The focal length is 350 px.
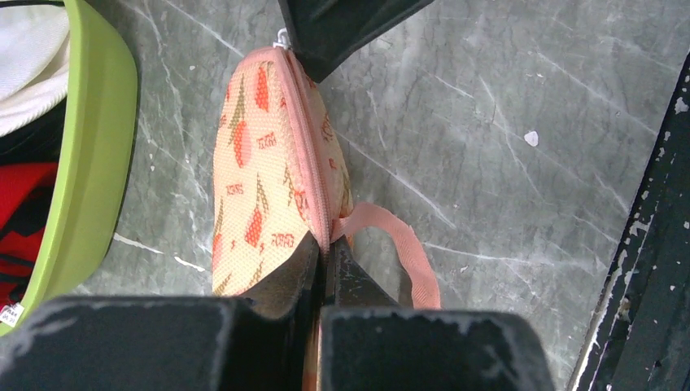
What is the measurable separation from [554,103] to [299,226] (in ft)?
0.658

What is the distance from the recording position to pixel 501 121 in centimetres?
24.6

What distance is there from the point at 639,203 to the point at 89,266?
1.370 ft

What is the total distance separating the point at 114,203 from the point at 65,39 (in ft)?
0.425

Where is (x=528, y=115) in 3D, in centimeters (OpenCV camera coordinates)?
(12.8, -5.7, 24.2)

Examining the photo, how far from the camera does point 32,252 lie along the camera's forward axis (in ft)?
0.935

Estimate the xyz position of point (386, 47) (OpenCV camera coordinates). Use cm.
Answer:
(3.2, -11.2, 26.1)

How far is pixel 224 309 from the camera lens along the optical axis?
0.111ft

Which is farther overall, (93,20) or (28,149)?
(28,149)

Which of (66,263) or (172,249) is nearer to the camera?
(66,263)

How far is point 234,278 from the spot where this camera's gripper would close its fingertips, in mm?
65

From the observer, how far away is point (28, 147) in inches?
10.61

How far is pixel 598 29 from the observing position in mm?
232

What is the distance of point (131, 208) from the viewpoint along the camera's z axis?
0.311 m

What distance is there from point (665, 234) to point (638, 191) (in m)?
0.031

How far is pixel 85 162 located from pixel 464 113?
0.271 m

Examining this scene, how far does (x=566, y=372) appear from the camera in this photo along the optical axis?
24.0 centimetres

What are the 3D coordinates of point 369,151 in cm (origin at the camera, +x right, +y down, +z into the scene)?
(1.9, -3.5, 26.5)

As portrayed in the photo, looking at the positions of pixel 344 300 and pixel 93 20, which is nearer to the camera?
pixel 344 300

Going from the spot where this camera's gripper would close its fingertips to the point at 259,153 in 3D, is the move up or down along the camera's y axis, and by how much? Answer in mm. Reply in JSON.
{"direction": "up", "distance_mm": 39}

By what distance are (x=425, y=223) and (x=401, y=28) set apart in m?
0.145

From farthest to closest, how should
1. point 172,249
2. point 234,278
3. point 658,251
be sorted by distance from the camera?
point 172,249
point 658,251
point 234,278

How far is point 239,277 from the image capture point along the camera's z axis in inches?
7.04

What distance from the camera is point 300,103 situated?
5.65 inches

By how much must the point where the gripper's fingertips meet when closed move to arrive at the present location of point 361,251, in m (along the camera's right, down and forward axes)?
(0.020, 0.023, 0.119)

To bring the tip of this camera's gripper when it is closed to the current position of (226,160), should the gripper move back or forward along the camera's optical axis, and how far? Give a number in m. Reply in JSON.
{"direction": "forward", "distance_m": 0.046}

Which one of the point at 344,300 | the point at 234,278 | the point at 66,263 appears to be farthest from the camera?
the point at 66,263
